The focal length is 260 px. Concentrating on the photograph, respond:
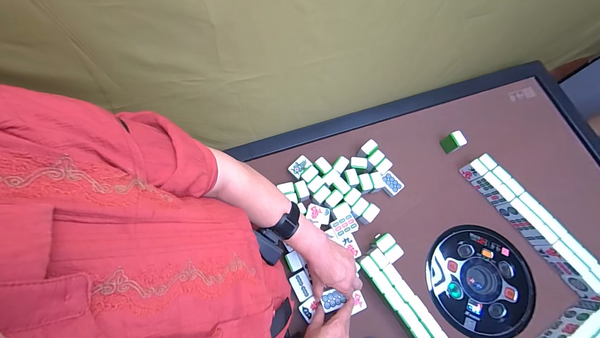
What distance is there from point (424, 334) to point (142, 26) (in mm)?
680

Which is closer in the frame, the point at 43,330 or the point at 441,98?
the point at 43,330

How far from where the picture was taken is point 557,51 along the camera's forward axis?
0.799 meters

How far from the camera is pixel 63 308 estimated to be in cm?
15.6

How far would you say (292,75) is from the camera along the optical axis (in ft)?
1.607

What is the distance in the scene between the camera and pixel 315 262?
442 mm

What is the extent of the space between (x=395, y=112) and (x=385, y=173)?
192 mm

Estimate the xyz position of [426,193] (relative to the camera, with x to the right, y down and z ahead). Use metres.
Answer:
(0.315, 0.060, 0.641)

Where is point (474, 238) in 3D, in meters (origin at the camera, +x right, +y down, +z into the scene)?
(0.403, 0.161, 0.597)

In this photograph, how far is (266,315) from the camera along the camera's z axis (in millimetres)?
294

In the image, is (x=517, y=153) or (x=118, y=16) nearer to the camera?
(x=118, y=16)

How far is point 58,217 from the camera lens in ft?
0.579

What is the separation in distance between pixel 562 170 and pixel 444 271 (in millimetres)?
418

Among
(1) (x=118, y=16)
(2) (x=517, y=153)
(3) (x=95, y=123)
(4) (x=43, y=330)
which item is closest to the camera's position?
(4) (x=43, y=330)

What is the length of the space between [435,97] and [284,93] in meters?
0.438

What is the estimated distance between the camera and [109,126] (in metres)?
0.233

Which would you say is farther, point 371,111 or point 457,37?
point 371,111

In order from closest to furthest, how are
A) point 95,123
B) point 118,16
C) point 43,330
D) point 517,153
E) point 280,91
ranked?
point 43,330 < point 95,123 < point 118,16 < point 280,91 < point 517,153

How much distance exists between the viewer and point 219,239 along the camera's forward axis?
28.3 centimetres

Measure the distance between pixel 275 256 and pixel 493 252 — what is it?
510 mm

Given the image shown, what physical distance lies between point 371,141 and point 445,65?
25.3 cm

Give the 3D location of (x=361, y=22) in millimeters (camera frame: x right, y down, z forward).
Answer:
(107, -254, 448)

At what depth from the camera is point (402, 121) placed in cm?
68.9
